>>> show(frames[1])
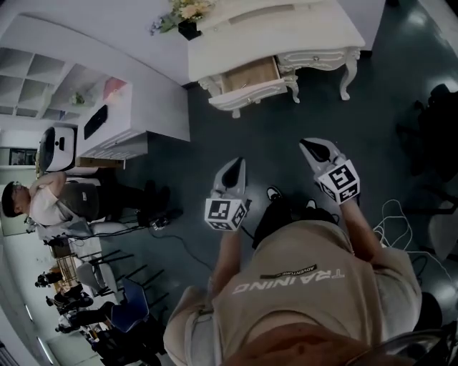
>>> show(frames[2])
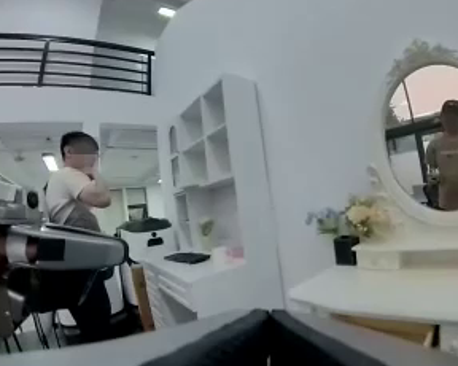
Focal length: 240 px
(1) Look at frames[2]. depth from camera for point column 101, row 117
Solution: 301 cm, roughly.
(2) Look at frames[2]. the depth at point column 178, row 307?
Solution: 148 cm or so.
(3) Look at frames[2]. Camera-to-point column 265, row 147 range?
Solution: That's 153 cm.
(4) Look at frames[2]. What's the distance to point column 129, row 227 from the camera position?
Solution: Point column 129, row 227 sits about 244 cm away.
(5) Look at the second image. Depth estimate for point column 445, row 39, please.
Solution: I'd say 61 cm.
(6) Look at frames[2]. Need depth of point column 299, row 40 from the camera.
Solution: It's roughly 124 cm from the lens.
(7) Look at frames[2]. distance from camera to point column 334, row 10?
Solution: That's 102 cm.
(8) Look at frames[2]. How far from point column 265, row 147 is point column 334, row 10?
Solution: Just about 89 cm.
